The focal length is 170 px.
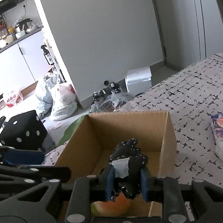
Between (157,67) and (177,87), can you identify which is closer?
(177,87)

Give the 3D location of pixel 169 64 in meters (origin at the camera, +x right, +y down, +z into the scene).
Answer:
(0.555, -0.474, 1.597)

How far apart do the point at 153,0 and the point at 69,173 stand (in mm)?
1608

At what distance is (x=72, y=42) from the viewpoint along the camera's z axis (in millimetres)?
1194

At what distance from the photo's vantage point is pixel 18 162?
0.17m

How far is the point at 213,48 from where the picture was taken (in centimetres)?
104.7

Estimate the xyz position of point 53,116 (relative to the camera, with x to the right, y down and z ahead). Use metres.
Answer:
(-0.494, 0.031, 1.411)

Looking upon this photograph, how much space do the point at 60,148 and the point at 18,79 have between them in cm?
222.2

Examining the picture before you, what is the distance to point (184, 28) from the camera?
120.0 centimetres

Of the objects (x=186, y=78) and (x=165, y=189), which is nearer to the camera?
(x=165, y=189)

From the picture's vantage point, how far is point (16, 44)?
195.8 centimetres

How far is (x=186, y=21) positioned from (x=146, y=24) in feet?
1.22

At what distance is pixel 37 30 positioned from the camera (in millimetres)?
2003

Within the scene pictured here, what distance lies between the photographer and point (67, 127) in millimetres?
1294

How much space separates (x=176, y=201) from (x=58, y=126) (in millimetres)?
1365

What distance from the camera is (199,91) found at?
0.42 m

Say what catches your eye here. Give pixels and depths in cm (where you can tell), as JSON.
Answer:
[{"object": "burger plush", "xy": [115, 206]}, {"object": "black dice cushion", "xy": [23, 134], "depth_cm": 104.0}, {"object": "box", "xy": [134, 125], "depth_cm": 29.3}]

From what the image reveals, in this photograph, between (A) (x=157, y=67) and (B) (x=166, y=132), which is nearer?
(B) (x=166, y=132)
